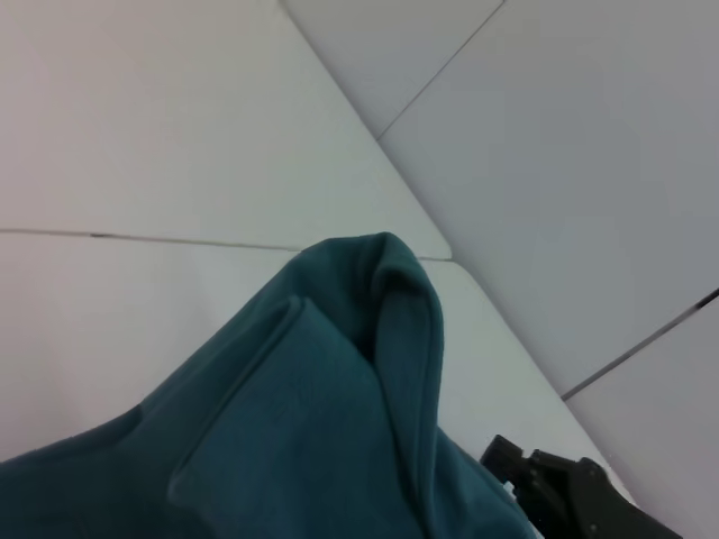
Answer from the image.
1. From where the camera stands, is the spot at pixel x=460, y=81 or the spot at pixel x=125, y=186 closer? Tell me briefly.
The spot at pixel x=125, y=186 is closer to the camera.
2. Not the pixel distance, the real one: how far is the spot at pixel x=321, y=33 from the spot at pixel x=125, y=186? Tell me briefly.
About 55.6 cm apart.
3. Need to know the nearer one: the spot at pixel x=109, y=273 or the spot at pixel x=321, y=33. Tell me briefly.
Going with the spot at pixel x=109, y=273.
4. Ranking the spot at pixel x=254, y=142 and the spot at pixel x=33, y=236 by distance from the camera, which comes out farther? Tell me briefly.
Farther: the spot at pixel x=254, y=142
5. What's the 3D distance the spot at pixel x=549, y=257 to the spot at pixel x=460, y=81? Tell me briefly.
23.8 cm or so.
